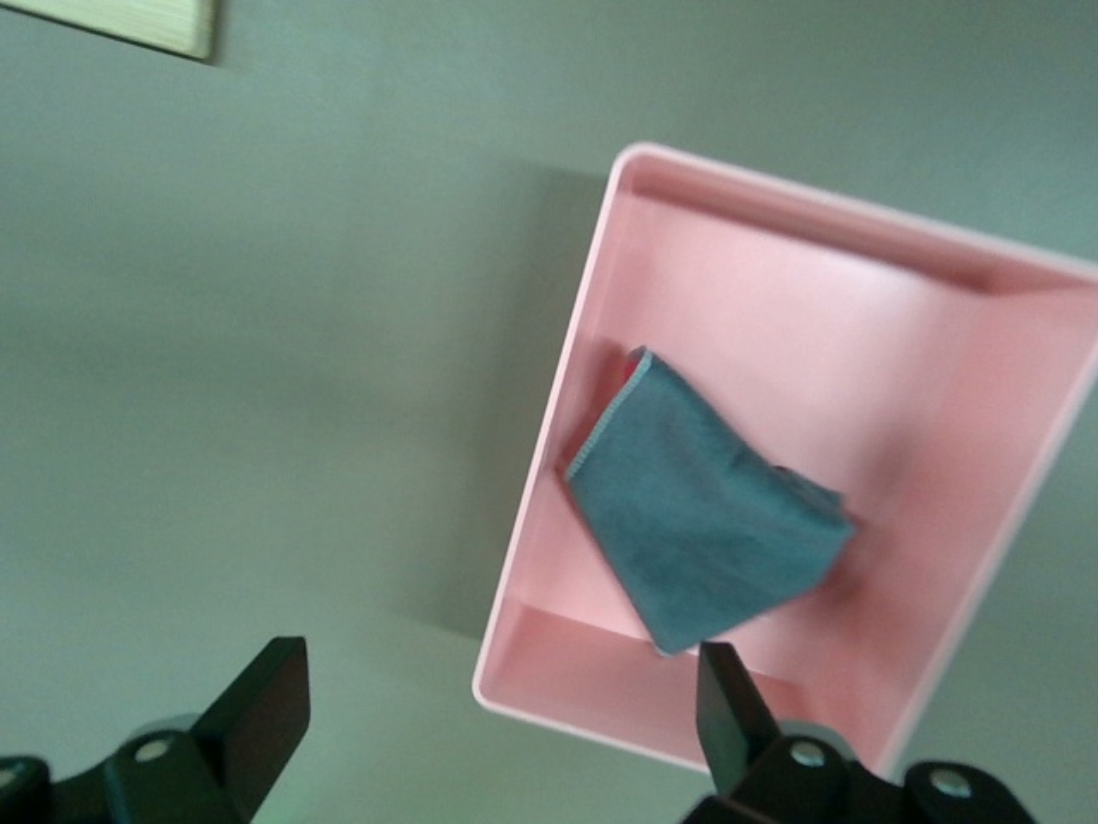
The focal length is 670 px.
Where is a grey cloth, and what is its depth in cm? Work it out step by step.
Position in the image: (711, 533)
Endpoints: (583, 447), (786, 600)
Span in the image = √((786 − 583)² + (600 − 447)²) = 254 px
Actual span ≈ 16.6 cm
Distance = focal length × actual span / span in the image = 670 × 16.6 / 254 = 43.8 cm
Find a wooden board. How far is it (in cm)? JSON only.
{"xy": [177, 26], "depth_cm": 39.1}
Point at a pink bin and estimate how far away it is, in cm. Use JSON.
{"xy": [904, 359], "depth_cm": 40.7}
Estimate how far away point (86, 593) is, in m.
0.52
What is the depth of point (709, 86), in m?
0.38
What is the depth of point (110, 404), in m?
0.47
